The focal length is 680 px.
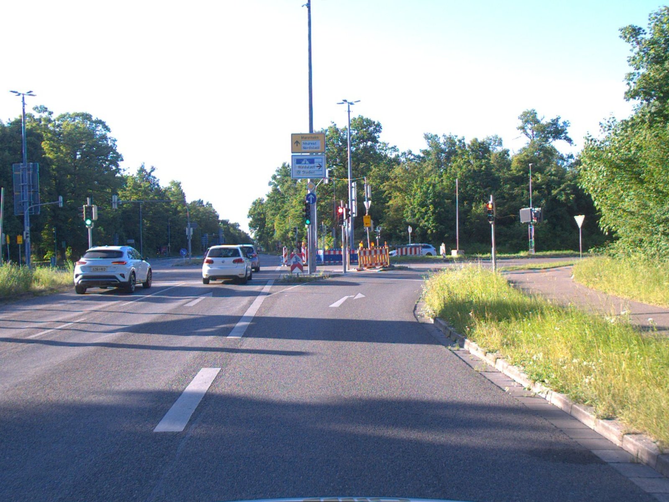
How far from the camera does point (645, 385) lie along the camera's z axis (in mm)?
6096

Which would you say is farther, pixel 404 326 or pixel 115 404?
pixel 404 326

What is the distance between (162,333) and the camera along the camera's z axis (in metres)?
12.3

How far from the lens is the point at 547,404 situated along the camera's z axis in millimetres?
6693

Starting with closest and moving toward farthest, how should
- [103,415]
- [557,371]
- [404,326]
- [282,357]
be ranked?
[103,415], [557,371], [282,357], [404,326]

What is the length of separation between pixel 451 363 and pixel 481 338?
143 cm

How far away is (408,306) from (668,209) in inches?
302

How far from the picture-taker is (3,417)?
611cm

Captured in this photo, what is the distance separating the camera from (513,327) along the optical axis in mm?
10176

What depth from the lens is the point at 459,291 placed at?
15.0 m

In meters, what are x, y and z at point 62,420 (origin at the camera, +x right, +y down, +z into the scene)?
(-2.48, 1.47, 6.13)

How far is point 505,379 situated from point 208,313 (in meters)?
9.03

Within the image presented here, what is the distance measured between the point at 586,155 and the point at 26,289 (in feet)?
69.4

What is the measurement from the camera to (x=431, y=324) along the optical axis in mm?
13580

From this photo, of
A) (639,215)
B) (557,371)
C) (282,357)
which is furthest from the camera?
(639,215)

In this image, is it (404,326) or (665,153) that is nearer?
(404,326)

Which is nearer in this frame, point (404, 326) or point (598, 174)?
point (404, 326)

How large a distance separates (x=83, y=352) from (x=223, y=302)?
899 centimetres

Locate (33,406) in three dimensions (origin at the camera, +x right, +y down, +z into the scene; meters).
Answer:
(-2.98, 1.47, 6.63)

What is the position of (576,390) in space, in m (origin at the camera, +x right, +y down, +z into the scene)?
(2.33, 1.28, 6.56)

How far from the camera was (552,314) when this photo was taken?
9.90 meters

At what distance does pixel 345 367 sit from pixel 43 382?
3.62 m

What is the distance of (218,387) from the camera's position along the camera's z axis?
740cm
